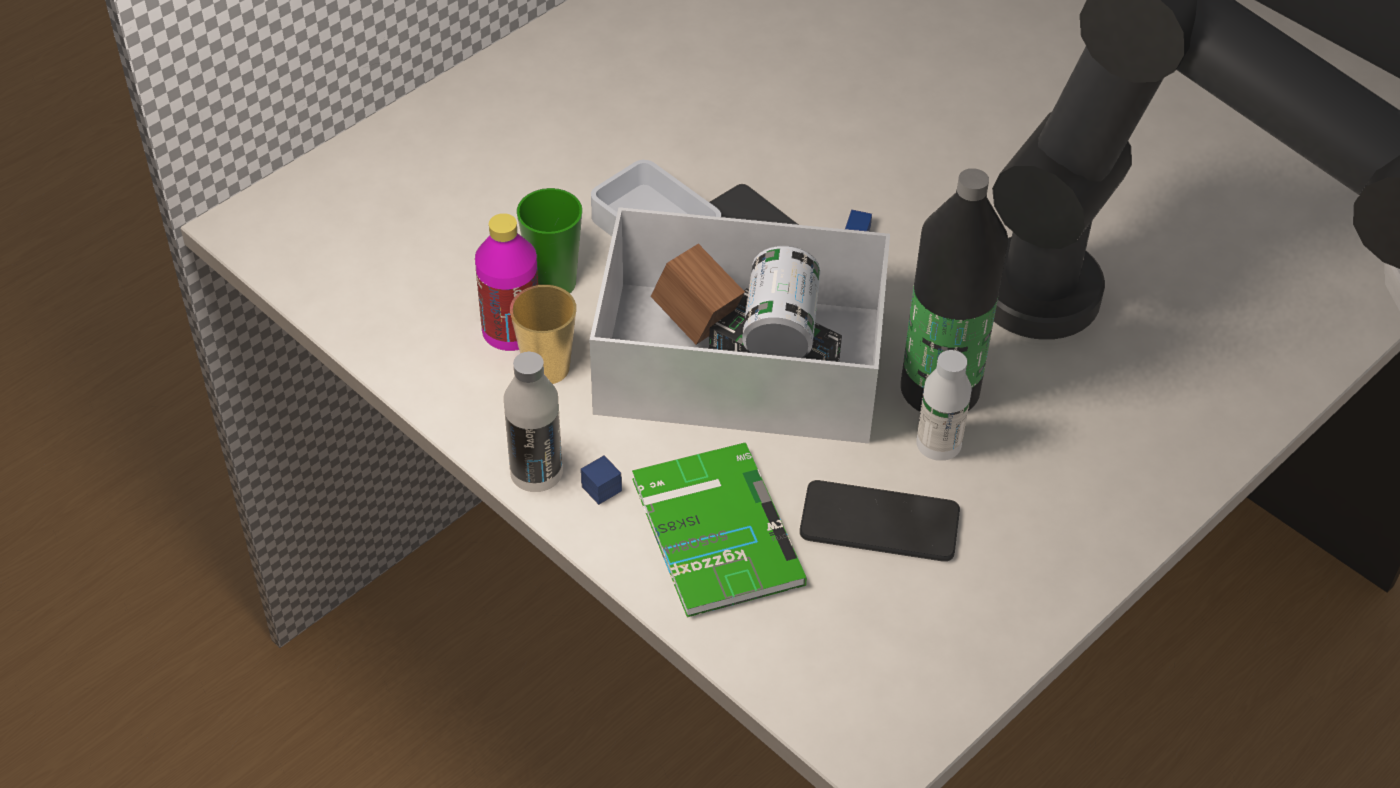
* **the cup at <552, 234> camera range:** 2.18 m
* **the can at <782, 302> distance from viewpoint:** 2.08 m
* **distance from the cup at <552, 234> to the can at <782, 302>:** 0.28 m
* **camera range to the bottle at <532, 426>:** 2.01 m
* **the block at <696, 292> z-depth:** 2.13 m
* **the spot at pixel <877, 544> camera depth:** 2.04 m
* **the block at <696, 292> ↔ the bottle at <532, 426> distance:** 0.25 m
